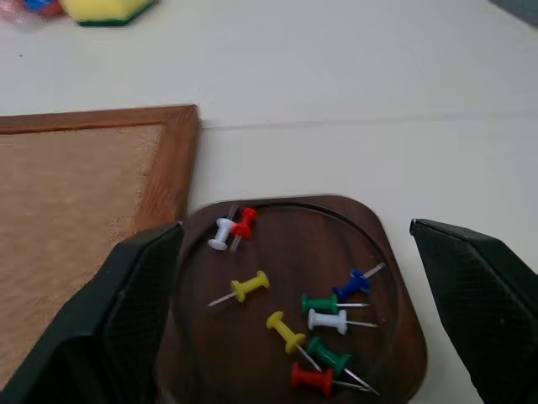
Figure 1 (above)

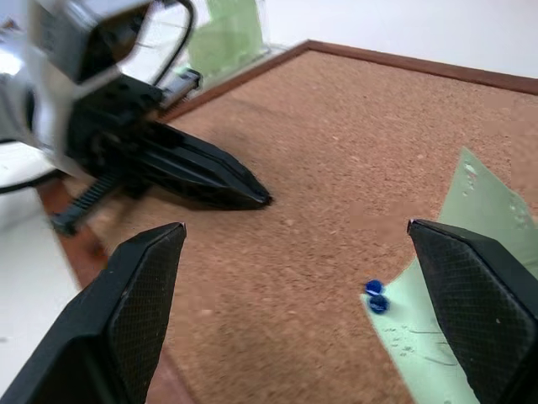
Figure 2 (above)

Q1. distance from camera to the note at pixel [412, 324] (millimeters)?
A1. 118 millimetres.

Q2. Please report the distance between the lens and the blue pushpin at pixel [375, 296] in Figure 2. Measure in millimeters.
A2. 123 millimetres.

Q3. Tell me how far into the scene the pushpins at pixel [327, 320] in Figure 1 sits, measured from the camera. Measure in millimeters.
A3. 121 millimetres.

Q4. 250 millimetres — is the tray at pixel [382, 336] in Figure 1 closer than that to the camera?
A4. Yes.

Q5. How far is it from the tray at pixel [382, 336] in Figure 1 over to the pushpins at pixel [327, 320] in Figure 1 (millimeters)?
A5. 20 millimetres.

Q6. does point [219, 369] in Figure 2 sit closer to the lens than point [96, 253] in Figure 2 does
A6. Yes.

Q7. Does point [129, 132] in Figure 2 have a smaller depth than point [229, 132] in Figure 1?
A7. Yes.

